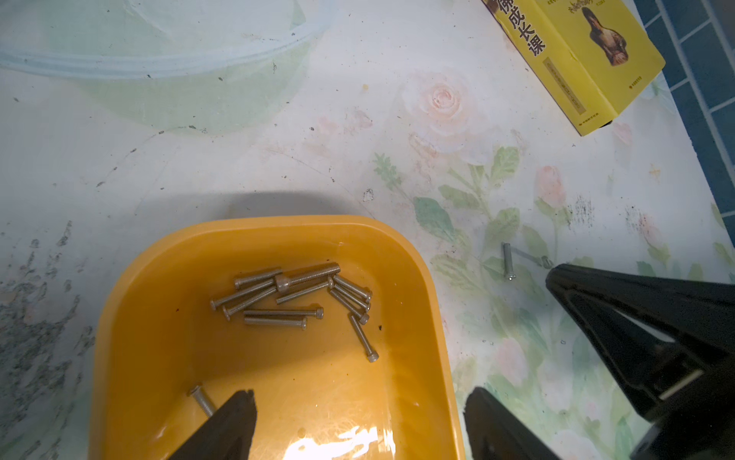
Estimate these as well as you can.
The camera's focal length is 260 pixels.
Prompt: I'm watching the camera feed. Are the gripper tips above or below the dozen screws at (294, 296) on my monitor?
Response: Below

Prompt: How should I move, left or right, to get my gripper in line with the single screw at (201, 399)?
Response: Left

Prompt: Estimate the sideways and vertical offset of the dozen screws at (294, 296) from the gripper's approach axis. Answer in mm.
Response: 47 mm left; 27 mm down

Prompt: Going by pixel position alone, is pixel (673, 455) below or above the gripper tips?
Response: Below

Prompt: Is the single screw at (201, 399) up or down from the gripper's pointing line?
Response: Down

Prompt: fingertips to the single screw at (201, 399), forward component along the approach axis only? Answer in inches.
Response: About 1.6 in

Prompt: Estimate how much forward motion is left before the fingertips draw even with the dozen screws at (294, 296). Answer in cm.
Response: About 9.0 cm

